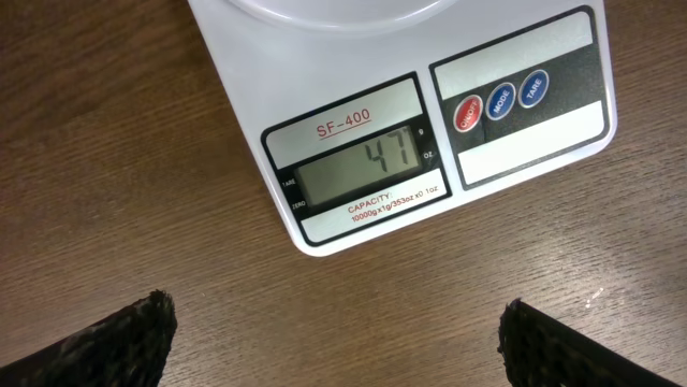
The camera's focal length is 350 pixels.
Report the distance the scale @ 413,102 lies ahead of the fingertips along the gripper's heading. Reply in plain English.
Looking down the gripper's axis, the fingertips are behind the scale @ 413,102 by 76 millimetres.
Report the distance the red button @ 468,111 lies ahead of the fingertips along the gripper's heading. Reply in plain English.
Looking down the gripper's axis, the fingertips are behind the red button @ 468,111 by 77 millimetres.
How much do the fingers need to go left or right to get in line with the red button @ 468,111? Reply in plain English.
Centering the tool tip on the red button @ 468,111 calls for a sideways translation of 53 millimetres right.
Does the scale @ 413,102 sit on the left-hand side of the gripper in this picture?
no
